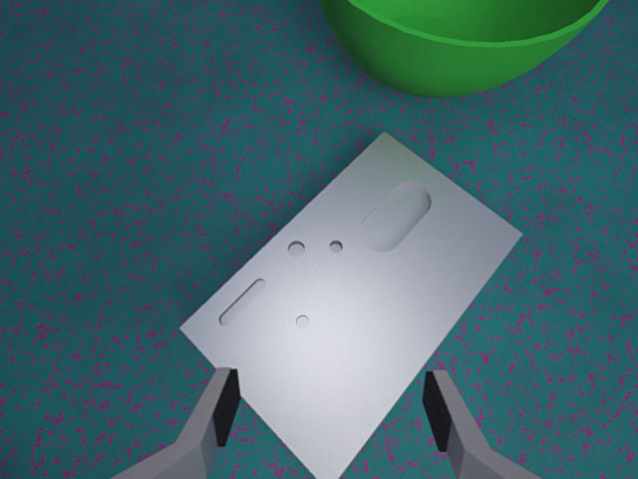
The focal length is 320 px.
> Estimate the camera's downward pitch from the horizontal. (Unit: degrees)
70
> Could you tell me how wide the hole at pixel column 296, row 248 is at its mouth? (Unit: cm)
0.8
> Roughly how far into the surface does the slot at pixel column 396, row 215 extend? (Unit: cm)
0.4
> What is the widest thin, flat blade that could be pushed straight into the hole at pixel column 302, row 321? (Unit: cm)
0.6
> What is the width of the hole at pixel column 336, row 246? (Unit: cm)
0.6
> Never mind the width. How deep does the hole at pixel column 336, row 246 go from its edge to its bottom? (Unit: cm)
0.6
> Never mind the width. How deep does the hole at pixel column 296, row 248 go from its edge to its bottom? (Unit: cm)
0.5
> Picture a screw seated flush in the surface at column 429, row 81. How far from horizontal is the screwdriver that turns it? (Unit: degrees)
20
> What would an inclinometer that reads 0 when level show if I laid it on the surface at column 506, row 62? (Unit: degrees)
83
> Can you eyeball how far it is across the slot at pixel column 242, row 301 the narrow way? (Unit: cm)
0.6
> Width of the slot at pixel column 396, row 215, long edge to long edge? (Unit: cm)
2.1
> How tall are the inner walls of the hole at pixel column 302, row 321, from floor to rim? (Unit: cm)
0.5
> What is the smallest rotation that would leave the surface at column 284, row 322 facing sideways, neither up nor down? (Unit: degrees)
90
